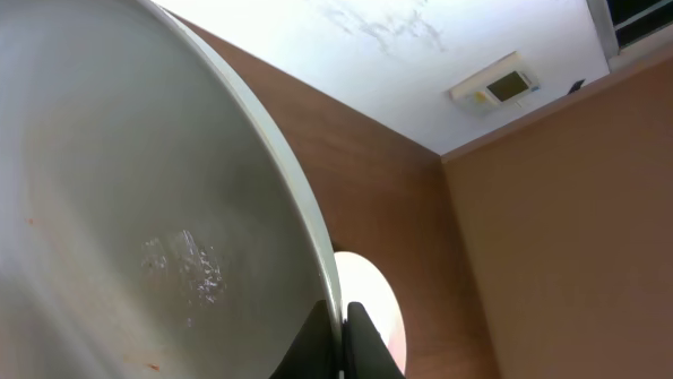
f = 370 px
Check whether the surface at 626,370 lies at a greater depth than the surface at 575,122. Return a boolean. False
By what amount is the surface at 516,108 deeper than the surface at 489,49? Measure in cm. Number only. 15.8
hey which is further back, the surface at 446,74 or the surface at 329,14 surface at 446,74
At what distance from the camera does the surface at 672,70 appear? Measure in cm. Number only. 63.9
What distance is there between the surface at 489,49 and the surface at 672,70? Measure in cm. Number only. 35.7
need distance the surface at 516,108 to the surface at 575,122
Measure in cm. Number only. 11.8
